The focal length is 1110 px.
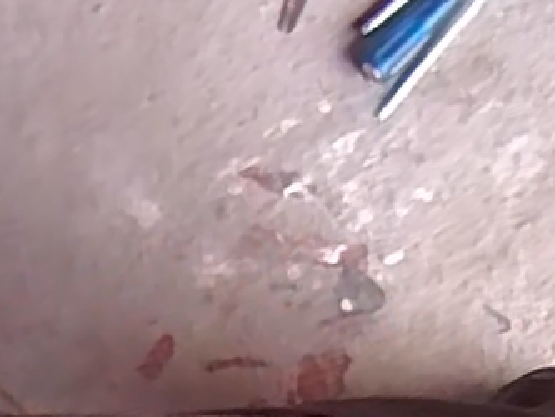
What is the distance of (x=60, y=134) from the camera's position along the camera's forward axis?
943 millimetres

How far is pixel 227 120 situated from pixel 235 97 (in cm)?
2.2

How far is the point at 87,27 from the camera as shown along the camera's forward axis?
0.962m

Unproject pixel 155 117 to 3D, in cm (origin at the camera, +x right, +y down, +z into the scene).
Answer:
(-10.0, -7.5, 93.5)

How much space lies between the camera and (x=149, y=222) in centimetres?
91.0

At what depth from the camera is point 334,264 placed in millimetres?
889

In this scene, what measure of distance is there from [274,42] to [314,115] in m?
0.076

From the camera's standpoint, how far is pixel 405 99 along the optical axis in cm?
92.0

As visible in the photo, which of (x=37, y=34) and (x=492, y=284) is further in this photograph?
(x=37, y=34)

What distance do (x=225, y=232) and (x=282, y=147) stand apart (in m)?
0.086

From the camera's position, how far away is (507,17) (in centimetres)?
93.4

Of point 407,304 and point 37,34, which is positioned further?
point 37,34

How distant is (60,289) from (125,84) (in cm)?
18.0

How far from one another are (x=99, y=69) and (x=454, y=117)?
0.299 meters

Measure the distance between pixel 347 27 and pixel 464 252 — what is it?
218mm

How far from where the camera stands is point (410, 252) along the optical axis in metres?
0.885

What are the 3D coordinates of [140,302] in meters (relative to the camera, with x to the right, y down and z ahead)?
(-0.108, 0.075, 0.893)

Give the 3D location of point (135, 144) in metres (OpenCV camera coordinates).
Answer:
(-0.116, -0.052, 0.931)

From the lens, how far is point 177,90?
942 millimetres

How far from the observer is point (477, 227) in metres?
0.887
